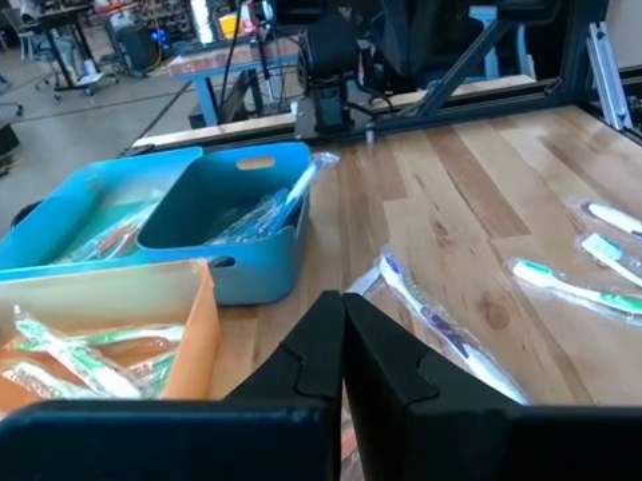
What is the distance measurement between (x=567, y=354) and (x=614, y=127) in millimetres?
417

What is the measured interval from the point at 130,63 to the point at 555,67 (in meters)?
5.461

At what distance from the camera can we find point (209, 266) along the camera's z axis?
14.10 inches

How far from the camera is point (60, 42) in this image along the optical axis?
498.4 centimetres

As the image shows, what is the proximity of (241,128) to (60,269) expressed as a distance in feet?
1.578

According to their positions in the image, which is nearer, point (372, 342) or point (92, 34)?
point (372, 342)

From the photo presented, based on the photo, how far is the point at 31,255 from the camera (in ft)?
1.555

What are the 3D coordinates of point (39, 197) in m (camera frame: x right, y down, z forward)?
(-1.978, -0.306, 2.934)

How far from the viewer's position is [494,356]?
0.316 m

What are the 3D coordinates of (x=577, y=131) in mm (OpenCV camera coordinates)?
(342, -146, 593)

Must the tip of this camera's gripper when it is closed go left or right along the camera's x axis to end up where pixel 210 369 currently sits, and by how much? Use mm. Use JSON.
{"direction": "left", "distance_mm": 91}

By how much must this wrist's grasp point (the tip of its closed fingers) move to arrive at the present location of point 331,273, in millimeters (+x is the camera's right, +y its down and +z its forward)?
(4, 12, 314)

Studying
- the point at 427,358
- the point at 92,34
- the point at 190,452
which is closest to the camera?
the point at 190,452

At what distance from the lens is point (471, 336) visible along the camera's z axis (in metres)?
0.334

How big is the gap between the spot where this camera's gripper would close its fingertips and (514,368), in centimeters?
24.4

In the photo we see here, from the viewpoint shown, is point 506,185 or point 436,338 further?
point 506,185

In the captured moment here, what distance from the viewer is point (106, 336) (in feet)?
1.205

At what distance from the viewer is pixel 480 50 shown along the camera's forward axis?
0.616 metres

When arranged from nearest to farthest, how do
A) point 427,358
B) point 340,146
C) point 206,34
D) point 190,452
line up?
point 190,452, point 427,358, point 340,146, point 206,34

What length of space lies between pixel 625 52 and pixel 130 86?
4764 millimetres

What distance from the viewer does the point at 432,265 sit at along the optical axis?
41.1 cm

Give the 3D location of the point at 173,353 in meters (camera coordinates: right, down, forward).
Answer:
(-0.119, 0.091, 0.340)

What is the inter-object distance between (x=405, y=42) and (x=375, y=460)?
228 mm

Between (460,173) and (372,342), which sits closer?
(372,342)

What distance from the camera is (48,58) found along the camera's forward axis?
4.984 m

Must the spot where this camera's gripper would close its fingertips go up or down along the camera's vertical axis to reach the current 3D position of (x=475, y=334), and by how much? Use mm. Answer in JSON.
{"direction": "down", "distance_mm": 52}

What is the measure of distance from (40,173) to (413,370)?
4009 mm
